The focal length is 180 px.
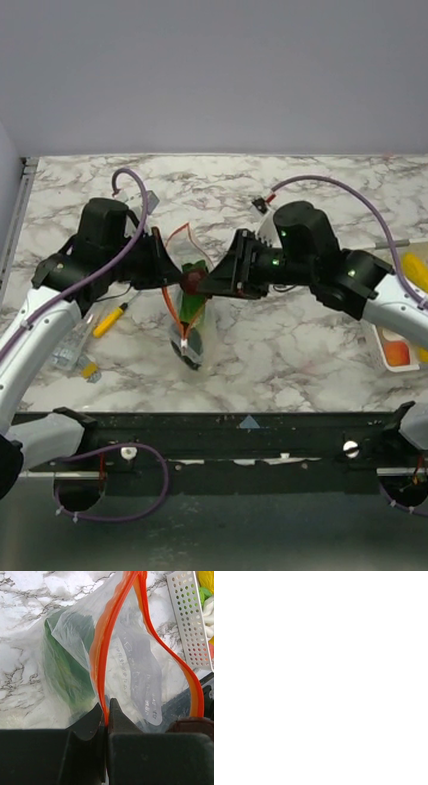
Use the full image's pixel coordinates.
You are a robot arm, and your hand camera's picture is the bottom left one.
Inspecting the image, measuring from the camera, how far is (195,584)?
1.288 ft

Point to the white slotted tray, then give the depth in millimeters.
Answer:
(186, 620), 460 millimeters

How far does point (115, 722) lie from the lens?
0.09m

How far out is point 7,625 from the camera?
284mm

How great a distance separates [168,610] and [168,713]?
0.955 feet

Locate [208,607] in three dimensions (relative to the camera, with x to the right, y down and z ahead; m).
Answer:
(0.269, -0.187, 0.445)

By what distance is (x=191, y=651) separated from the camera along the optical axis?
19.56 inches

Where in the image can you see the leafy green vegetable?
(62, 673)

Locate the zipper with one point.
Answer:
(102, 651)

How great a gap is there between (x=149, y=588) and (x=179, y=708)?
0.35m

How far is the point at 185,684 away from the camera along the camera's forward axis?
1.761ft

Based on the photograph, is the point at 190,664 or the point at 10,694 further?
the point at 190,664

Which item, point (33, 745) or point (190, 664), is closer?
point (33, 745)

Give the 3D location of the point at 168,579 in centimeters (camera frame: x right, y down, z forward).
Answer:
(16.1, -25.7, 44.7)

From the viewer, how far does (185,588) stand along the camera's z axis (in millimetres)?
422

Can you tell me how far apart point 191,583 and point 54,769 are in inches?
19.24

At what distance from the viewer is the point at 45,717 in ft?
1.08

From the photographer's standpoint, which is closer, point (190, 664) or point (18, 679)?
point (18, 679)

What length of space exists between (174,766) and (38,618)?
32.7 cm

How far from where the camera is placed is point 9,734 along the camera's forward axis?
0.03 m

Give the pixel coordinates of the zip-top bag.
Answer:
[137,673]
